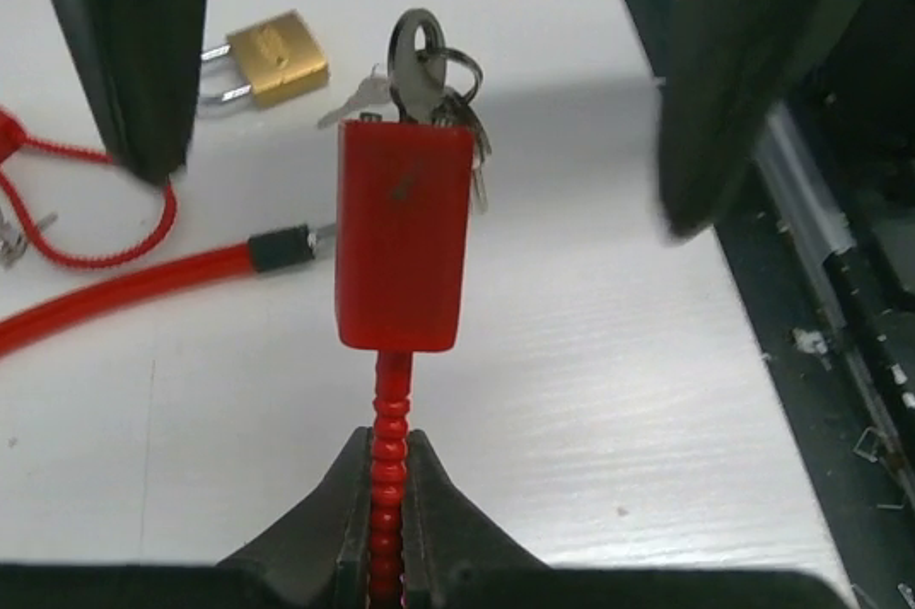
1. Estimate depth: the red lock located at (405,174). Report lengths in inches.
3.3
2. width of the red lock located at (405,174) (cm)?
1.7
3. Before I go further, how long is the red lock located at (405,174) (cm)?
3.0
